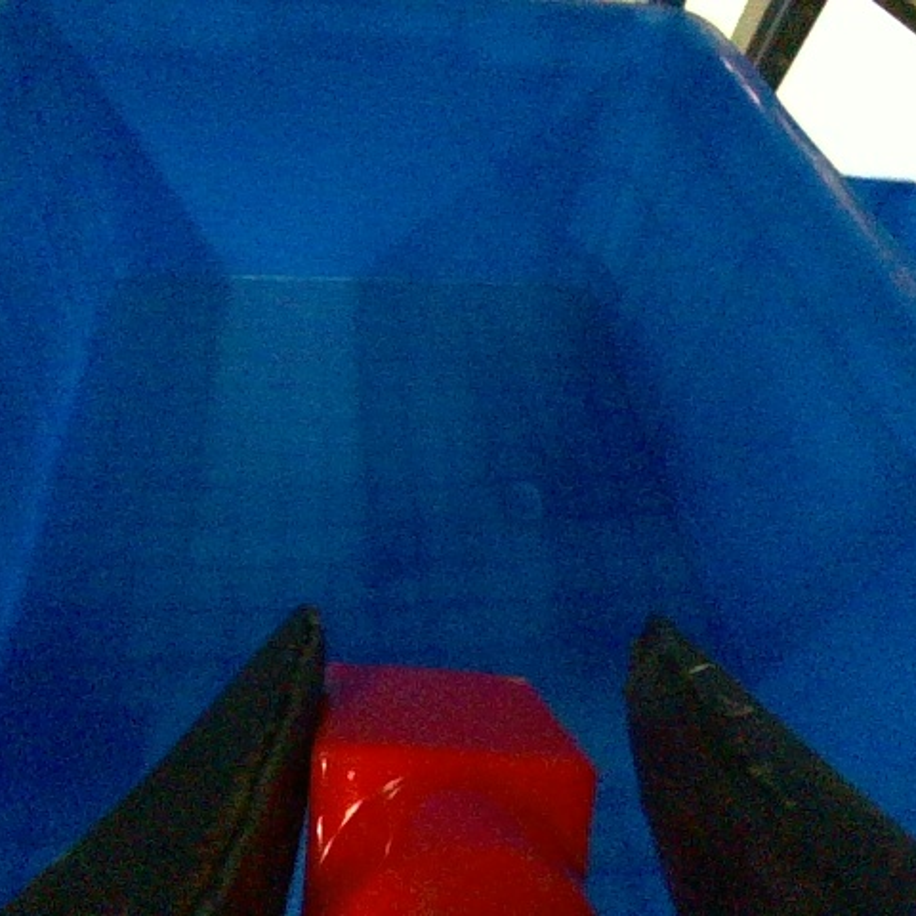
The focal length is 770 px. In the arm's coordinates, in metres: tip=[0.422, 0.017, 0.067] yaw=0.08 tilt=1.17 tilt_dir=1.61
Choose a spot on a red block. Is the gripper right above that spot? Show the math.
Red block: pixel (437, 791)
Spot straight below the gripper: (468, 648)
Error right in the picture ~ -0.006 m
Error up in the picture ~ -0.022 m
Picture right, in the arm's axes = (cos(yaw), sin(yaw)) = (cos(0.08), sin(0.08)) = (0.997, 0.080)
Picture up, in the arm's axes = (-sin(yaw), cos(yaw)) = (-0.080, 0.997)
Move = error right * picture right + error up * picture up = -0.006 * (0.997, 0.080) + (-0.022) * (-0.080, 0.997) = (-0.004, -0.022) m
New position = tip + move = (0.422, 0.017) + (-0.004, -0.022) = (0.418, -0.005) m
Length of the move = sqrt((-0.004)**2 + (-0.022)**2) = 0.022 m
Lined up (within 0.02 m)? 0.022 >= 0.02, so no
